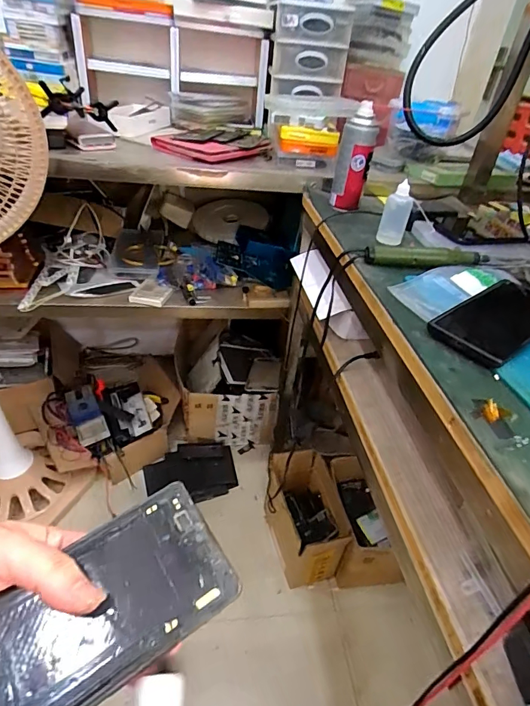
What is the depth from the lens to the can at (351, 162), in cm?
65.2
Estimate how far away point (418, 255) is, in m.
0.523
